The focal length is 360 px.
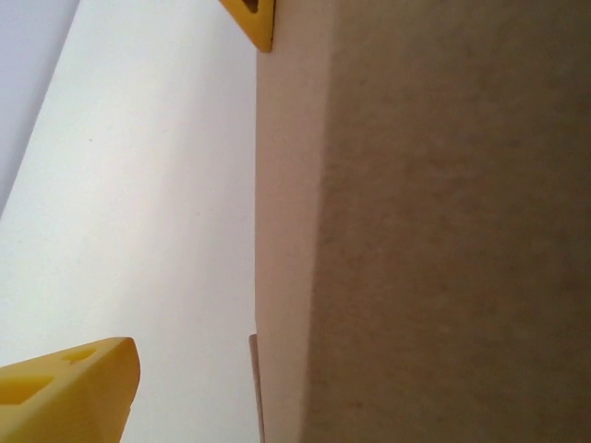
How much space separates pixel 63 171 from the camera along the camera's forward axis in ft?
1.139

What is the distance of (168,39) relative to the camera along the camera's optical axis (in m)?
0.315

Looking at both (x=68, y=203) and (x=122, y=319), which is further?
(x=68, y=203)

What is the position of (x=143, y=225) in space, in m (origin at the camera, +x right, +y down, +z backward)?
(-0.118, 0.003, -0.287)

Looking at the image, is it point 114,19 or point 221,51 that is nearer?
point 221,51

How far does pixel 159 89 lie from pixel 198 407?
252mm

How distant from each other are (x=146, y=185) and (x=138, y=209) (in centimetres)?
2.1

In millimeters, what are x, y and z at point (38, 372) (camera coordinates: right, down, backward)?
(-52, 31, -74)

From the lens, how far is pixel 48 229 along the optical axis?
13.40 inches

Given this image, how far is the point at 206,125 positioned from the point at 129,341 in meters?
0.212

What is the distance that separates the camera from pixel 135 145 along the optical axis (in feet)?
1.013

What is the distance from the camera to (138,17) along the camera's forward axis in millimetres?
340

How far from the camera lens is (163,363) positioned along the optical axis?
25.3 centimetres

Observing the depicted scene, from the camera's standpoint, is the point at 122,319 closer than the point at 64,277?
Yes

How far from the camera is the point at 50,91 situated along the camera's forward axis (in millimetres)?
384

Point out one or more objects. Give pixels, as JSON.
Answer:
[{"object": "cardboard wall", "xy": [443, 231]}]

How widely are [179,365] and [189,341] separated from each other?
0.018m

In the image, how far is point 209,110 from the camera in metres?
0.279
